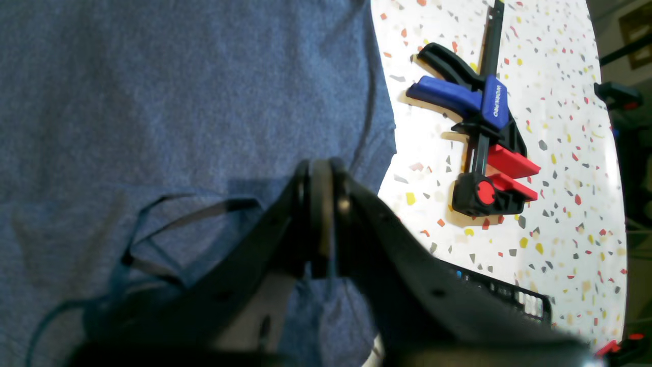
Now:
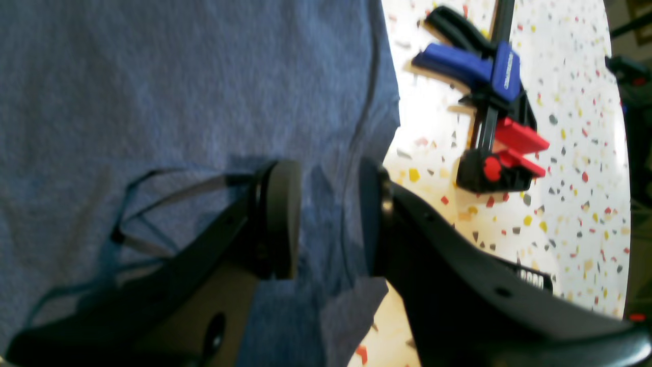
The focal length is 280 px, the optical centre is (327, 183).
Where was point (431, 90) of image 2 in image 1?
[425, 119]
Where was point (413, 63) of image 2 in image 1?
[408, 94]
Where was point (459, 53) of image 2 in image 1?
[450, 85]
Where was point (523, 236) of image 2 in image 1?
[520, 258]
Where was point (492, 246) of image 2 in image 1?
[489, 268]
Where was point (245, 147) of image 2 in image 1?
[249, 172]
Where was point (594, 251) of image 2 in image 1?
[591, 272]
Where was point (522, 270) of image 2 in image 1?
[520, 292]
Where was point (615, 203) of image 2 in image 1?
[610, 224]
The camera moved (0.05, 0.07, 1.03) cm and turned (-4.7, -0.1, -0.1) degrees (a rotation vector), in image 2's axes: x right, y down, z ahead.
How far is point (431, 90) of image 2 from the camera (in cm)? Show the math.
Match in image 1: (425, 119)
Lens distortion: small
Corrected for the turn = (425, 119) rotated by (4.7, 0.1, 0.1) degrees = (428, 94)
Shift in y = 94 − 90 = 4 px, too small to triangulate
Depth ≈ 27.8 cm
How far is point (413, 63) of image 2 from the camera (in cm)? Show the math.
Match in image 1: (408, 94)
Lens distortion: small
Corrected for the turn = (408, 94) rotated by (4.7, 0.1, 0.1) degrees = (411, 68)
Shift in y = 68 − 63 = 5 px, too small to triangulate
Depth ≈ 27.0 cm
